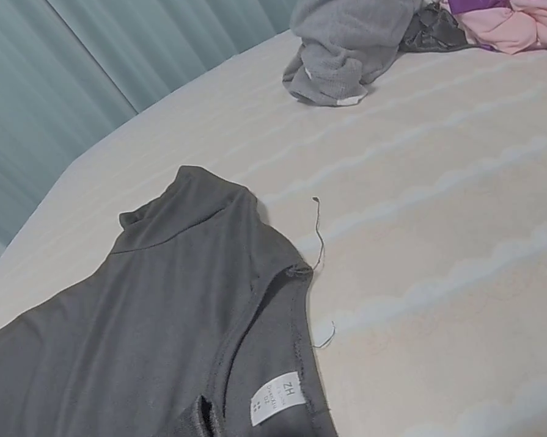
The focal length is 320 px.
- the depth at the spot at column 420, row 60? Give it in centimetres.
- 42.8 centimeters.
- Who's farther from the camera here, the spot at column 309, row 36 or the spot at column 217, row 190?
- The spot at column 309, row 36.
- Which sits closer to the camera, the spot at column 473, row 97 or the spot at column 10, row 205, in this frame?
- The spot at column 473, row 97.
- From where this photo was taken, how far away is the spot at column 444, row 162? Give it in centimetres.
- 24.8 centimeters.
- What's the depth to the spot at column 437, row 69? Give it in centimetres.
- 38.6 centimeters.
